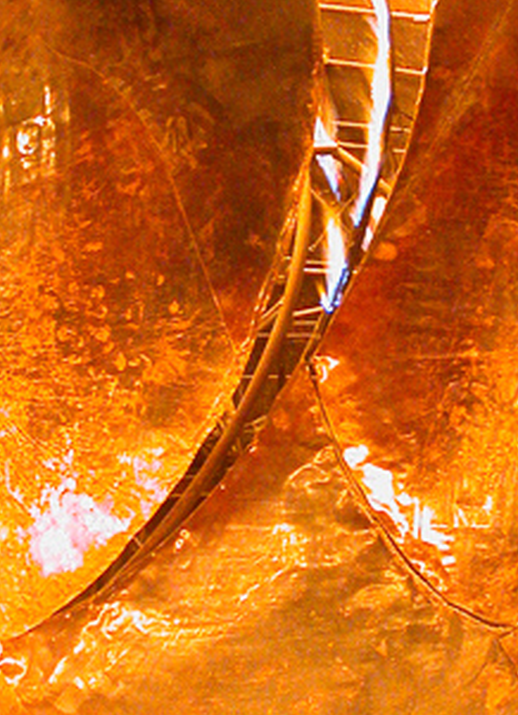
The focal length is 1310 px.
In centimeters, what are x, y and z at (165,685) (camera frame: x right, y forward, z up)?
(-15, 210, -52)

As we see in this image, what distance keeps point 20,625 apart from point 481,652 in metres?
0.77

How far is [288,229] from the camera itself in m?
2.02

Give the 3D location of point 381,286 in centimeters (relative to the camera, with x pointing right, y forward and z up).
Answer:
(19, 207, 11)

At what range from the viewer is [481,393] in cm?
213

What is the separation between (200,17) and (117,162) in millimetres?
264

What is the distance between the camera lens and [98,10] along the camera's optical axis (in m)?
2.09

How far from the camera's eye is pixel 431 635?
2166 mm

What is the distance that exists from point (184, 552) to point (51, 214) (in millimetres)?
575

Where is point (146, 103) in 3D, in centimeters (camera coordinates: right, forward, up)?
(-18, 204, 40)

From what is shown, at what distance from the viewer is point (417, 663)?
2162mm

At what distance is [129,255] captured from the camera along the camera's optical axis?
203cm

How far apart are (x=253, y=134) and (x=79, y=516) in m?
0.66

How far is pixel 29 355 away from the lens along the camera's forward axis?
209 cm

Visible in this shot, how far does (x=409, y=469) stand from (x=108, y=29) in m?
0.85

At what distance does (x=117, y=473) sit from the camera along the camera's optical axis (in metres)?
2.06

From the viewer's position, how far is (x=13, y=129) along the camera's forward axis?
2115 millimetres

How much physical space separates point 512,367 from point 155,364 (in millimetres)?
586
